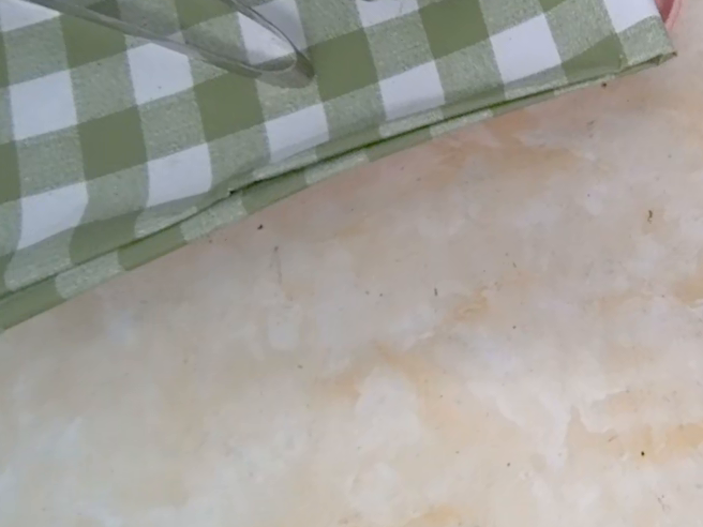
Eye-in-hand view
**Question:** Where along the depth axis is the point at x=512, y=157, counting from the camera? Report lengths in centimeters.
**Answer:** 27.8 cm.

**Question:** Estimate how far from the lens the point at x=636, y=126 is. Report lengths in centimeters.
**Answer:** 26.2 cm.

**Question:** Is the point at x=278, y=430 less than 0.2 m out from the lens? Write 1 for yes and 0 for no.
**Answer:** 0

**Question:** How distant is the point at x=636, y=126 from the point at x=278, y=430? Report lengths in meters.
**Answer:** 0.170 m.

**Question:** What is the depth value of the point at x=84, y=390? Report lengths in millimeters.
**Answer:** 322 mm.

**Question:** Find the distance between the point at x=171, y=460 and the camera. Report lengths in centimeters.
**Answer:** 30.2 cm.

